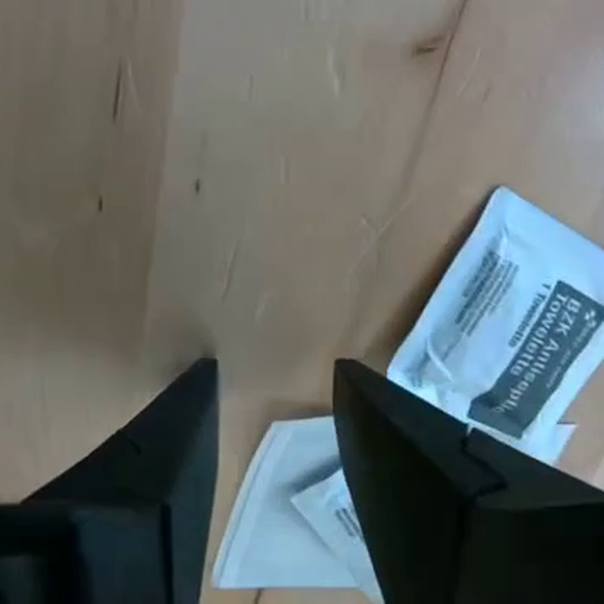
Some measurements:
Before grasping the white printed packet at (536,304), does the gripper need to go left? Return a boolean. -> false
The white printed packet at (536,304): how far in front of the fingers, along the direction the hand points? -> Around 1.4 cm to go.
